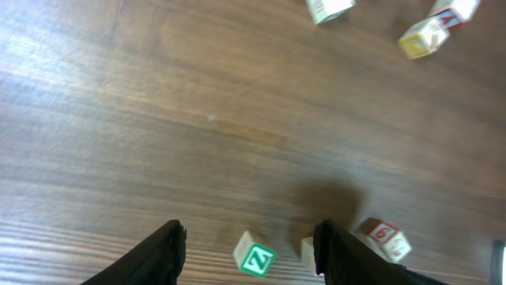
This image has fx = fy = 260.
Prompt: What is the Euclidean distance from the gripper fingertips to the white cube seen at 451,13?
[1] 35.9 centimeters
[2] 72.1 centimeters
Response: 1

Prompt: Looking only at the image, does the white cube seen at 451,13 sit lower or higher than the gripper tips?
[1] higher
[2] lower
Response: 1

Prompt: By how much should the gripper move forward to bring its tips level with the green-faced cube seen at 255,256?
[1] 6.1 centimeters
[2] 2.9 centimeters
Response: 1

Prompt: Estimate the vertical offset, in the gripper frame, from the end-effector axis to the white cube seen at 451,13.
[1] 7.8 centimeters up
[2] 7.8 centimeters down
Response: 1

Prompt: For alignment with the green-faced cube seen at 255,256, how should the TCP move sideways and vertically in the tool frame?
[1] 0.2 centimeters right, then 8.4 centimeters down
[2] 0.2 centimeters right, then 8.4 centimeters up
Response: 1

